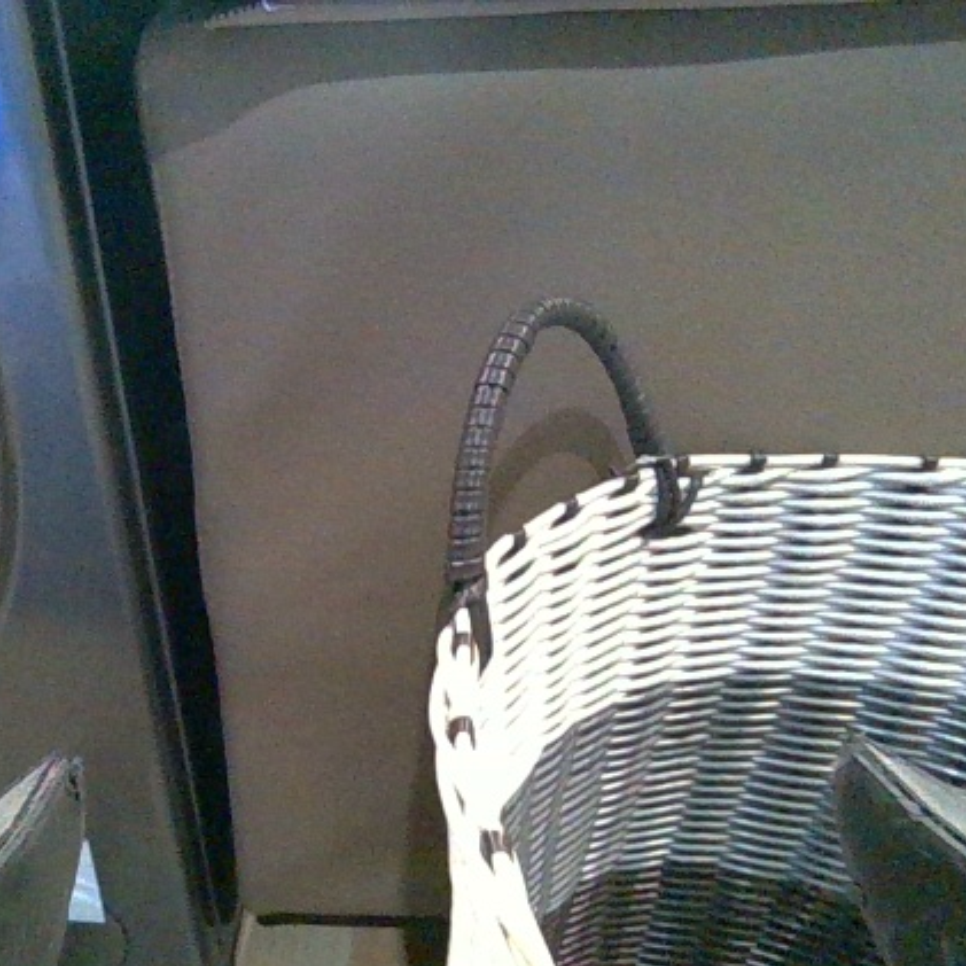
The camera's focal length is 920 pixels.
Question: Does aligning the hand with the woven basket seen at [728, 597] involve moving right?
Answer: yes

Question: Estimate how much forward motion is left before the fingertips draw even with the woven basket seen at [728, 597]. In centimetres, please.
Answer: 28 centimetres

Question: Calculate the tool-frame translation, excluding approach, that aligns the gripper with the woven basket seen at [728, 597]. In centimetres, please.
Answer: 16 centimetres to the right; 15 centimetres down

